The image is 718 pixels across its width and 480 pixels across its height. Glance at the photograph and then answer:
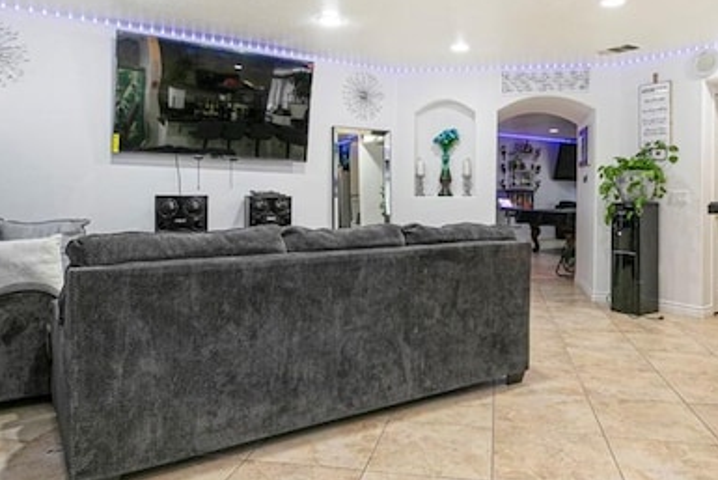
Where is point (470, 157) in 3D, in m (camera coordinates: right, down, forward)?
(1.27, -0.92, 6.12)

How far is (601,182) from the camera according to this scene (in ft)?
17.8

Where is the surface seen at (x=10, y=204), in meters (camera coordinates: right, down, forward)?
(-2.67, -0.29, 4.71)

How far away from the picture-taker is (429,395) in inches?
112

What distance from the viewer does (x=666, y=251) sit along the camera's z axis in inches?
199

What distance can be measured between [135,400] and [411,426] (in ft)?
3.88

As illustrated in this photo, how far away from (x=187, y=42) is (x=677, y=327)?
490 centimetres

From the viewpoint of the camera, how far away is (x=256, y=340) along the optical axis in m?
2.37

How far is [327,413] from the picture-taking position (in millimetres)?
2561

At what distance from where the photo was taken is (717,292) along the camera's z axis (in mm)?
4959

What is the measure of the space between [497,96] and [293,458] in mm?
4665

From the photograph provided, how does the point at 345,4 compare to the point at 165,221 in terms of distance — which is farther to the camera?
the point at 165,221

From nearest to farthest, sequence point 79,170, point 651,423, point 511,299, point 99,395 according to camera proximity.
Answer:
point 99,395
point 651,423
point 511,299
point 79,170

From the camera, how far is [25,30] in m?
4.67

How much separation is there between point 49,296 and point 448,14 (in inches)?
128

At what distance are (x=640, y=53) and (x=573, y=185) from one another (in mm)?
6710

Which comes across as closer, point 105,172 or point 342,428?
point 342,428

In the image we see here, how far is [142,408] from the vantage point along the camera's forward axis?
2.18 m

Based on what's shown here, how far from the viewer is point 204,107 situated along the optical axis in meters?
5.24

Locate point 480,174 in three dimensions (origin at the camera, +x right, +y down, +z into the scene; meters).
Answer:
(1.36, -0.73, 6.07)

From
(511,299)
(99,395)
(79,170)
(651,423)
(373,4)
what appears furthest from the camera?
(79,170)

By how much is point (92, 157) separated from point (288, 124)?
1736 millimetres
